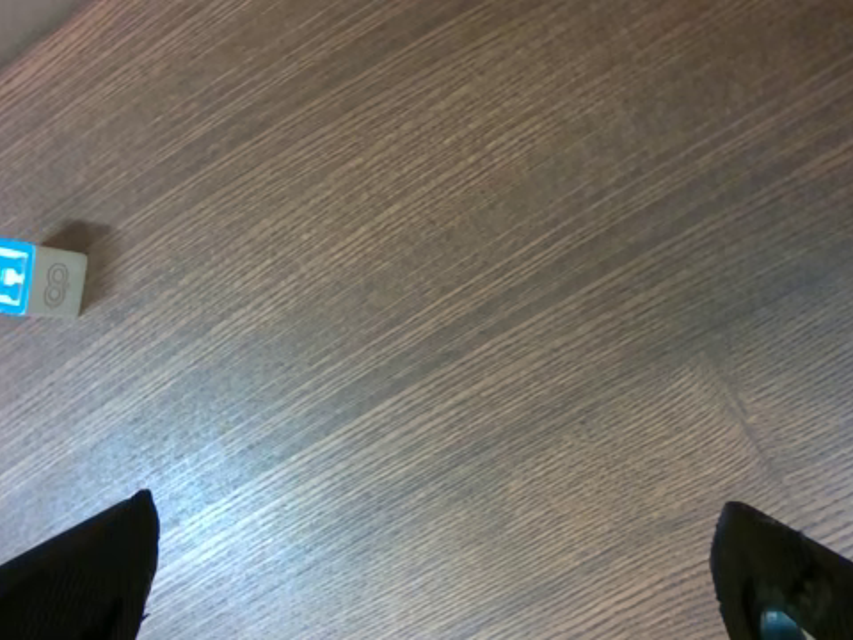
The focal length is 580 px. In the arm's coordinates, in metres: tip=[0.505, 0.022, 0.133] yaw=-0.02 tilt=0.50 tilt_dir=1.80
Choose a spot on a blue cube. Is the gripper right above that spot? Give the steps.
Blue cube: at (25, 281)
Where the gripper would land: (484, 423)
Error right in the picture ≈ -0.190 m
Error up in the picture ≈ 0.058 m
Picture right, in the arm's axes = (cos(yaw), sin(yaw)) = (cos(-0.02), sin(-0.02)) = (1.000, -0.020)
Picture up, in the arm's axes = (-sin(yaw), cos(yaw)) = (0.020, 1.000)
Move = error right × picture right + error up × picture up = -0.190 × (1.000, -0.020) + 0.058 × (0.020, 1.000) = (-0.189, 0.062) m
New position = tip + move = (0.505, 0.022) + (-0.189, 0.062) = (0.316, 0.084) m
Length of the move = √((-0.189)² + 0.062²) = 0.199 m
Lined up (within 0.02 m)? 0.199 ≥ 0.02, so no
